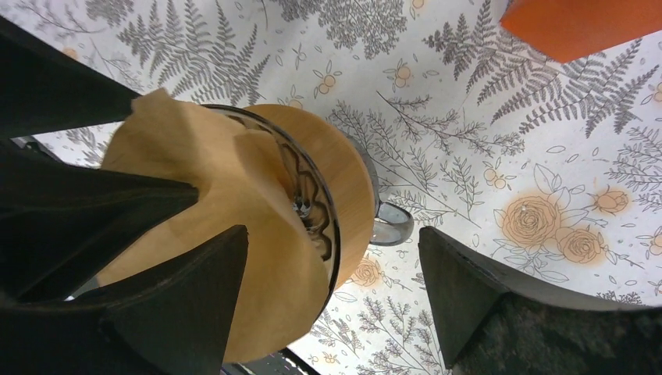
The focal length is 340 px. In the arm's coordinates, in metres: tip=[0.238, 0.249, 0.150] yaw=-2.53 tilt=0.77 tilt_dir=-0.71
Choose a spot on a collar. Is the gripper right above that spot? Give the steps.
Collar: at (355, 195)
Where the gripper would land: (332, 232)
Gap right in the picture: about 0.004 m
Gap up in the picture: about 0.011 m
Picture right, in the arm's axes = (cos(yaw), sin(yaw)) = (cos(-2.53), sin(-2.53)) = (-0.819, -0.574)
Picture up, in the arm's axes = (-sin(yaw), cos(yaw)) = (0.574, -0.819)
Move = gap right * picture right + gap up * picture up = 0.004 * (-0.819, -0.574) + 0.011 * (0.574, -0.819) = (0.003, -0.011) m
New position = tip + move = (0.238, 0.249) + (0.003, -0.011) = (0.241, 0.238) m
Distance to move = sqrt(0.003^2 + (-0.011)^2) = 0.011 m
Lined up (within 0.02 m)? 0.011 < 0.02, so yes
